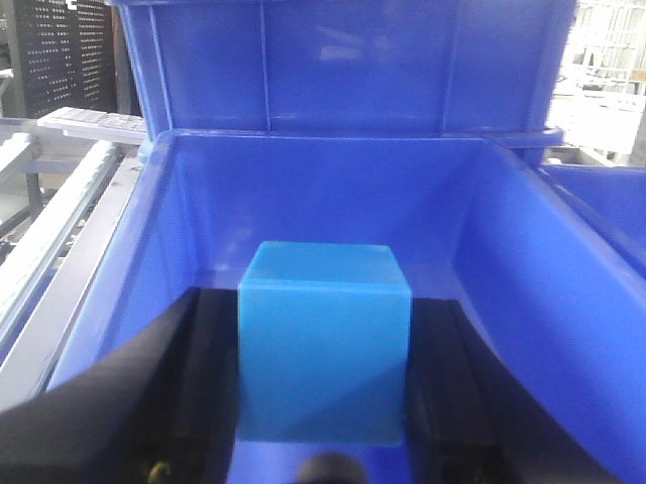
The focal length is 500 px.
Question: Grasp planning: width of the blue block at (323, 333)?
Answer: approx. 3.4 centimeters

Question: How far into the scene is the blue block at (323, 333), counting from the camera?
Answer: approx. 10.3 centimeters

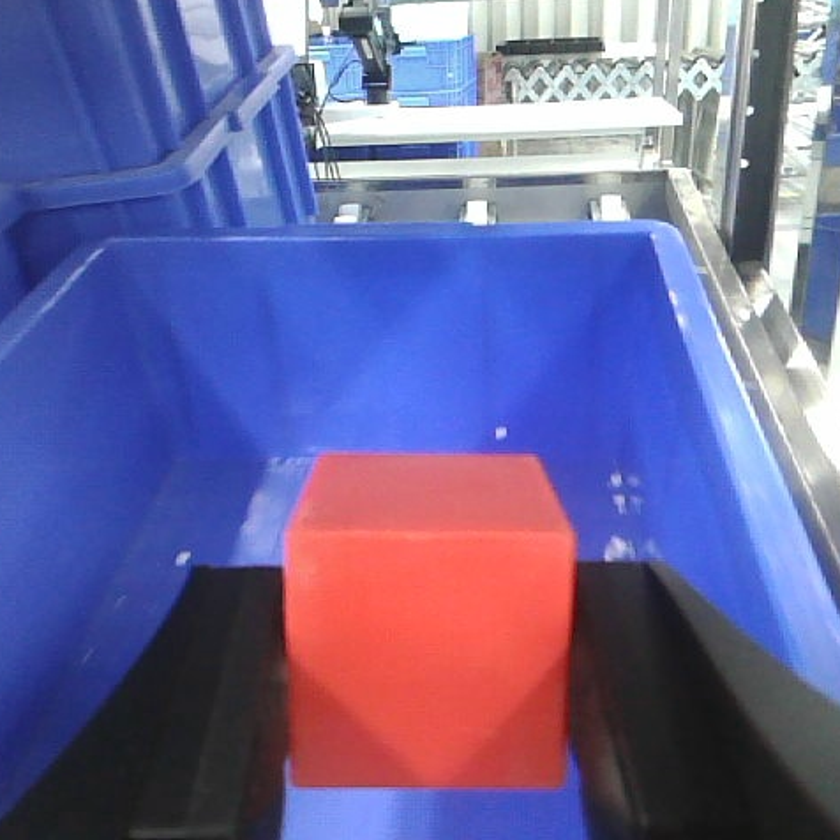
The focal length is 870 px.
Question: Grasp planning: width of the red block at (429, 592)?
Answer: approx. 3.5 centimeters

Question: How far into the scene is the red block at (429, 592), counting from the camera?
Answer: approx. 10.5 centimeters

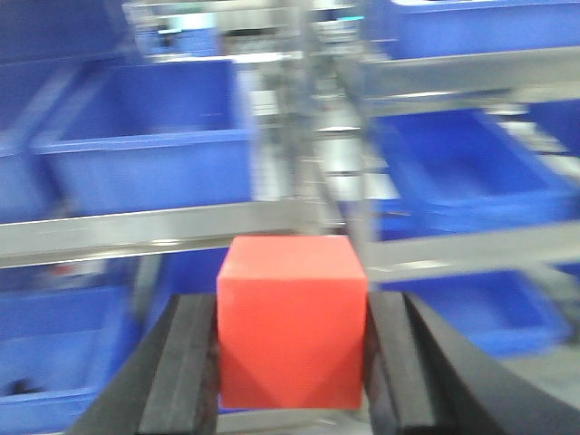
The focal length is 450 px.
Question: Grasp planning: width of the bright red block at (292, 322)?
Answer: approx. 3.4 centimeters

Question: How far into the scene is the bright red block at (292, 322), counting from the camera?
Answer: approx. 10.2 centimeters

